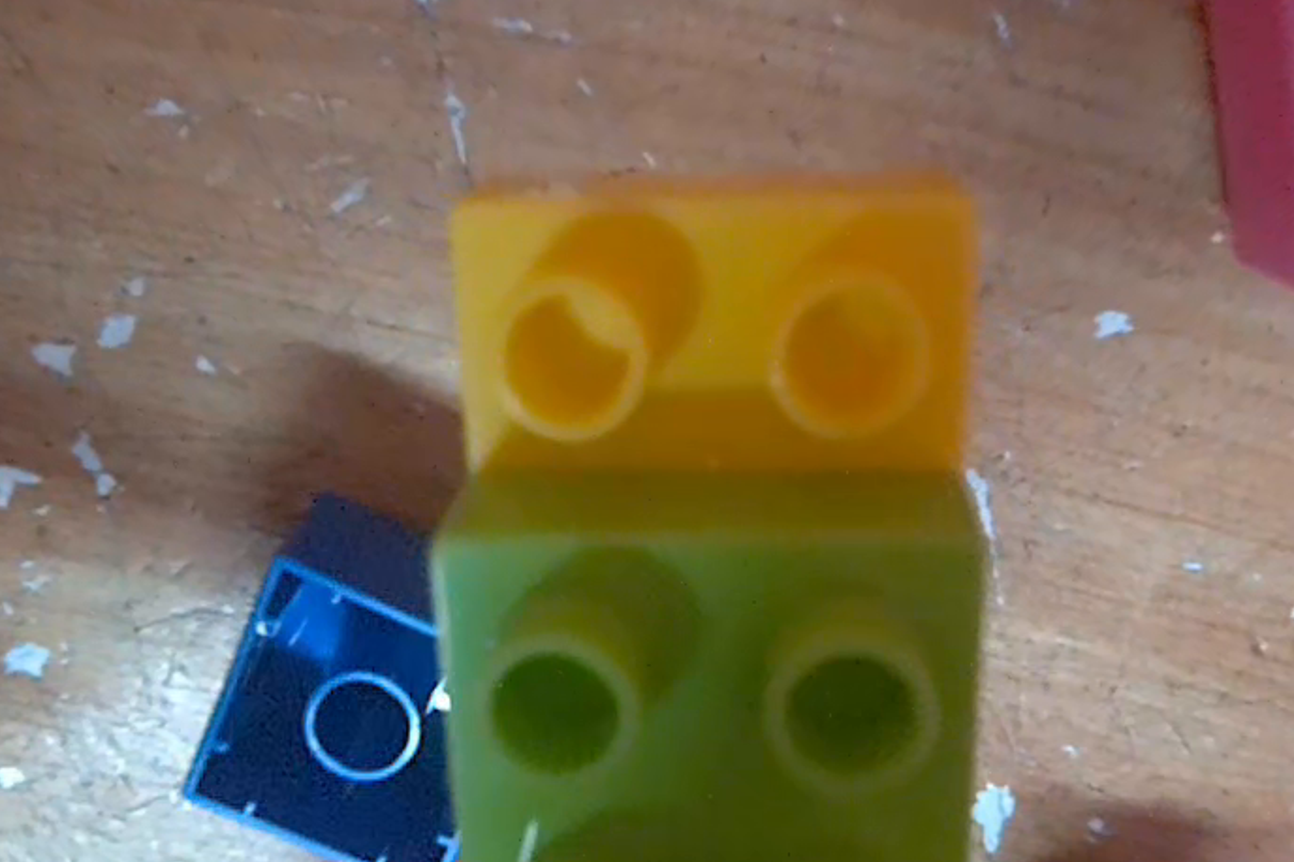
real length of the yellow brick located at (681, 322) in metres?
0.030
